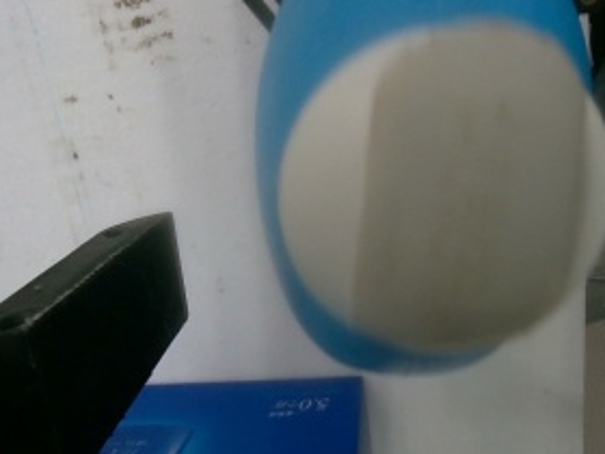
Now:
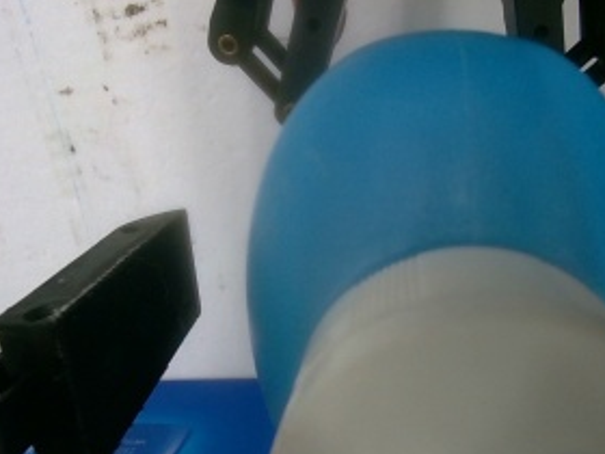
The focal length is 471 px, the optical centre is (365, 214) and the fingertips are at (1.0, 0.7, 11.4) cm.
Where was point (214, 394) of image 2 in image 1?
[214, 396]
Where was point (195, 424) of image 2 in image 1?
[196, 425]
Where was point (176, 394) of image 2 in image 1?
[175, 397]
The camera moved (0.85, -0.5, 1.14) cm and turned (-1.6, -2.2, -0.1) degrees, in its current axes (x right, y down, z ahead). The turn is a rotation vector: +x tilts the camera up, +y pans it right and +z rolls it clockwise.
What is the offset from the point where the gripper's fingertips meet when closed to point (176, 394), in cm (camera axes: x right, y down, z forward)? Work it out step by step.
Match in image 1: (175, 397)
Lens distortion: small
With the camera's turn undone = (175, 397) rotated by (1.6, 2.2, 0.1) degrees = (197, 379)
Parallax in x = 197 - 176 = 21 px
Pixels from centre = 197 - 365 = -168 px
Depth = (focal length * move right - pixels from centre * move ahead) / parallax = (471 * 0.85 - (-168) * 1.14) / 21 = (400.35 - (-191.52)) / 21 = 591.87 / 21 = 28.2 cm
Right of the camera = (x - centre x) * depth / focal length = (176 - 365) * 28.2 / 471 = -11.3 cm
Down from the camera = (y - centre y) * depth / focal length = (394 - 214) * 28.2 / 471 = 10.8 cm
From the fingertips = (right, down, depth) - fingertips = (-11.3, 10.8, 28.2) - (1.0, 0.7, 11.4) = (-12.3, 10.1, 16.8) cm
If I closed now, would that point be between the fingertips? no
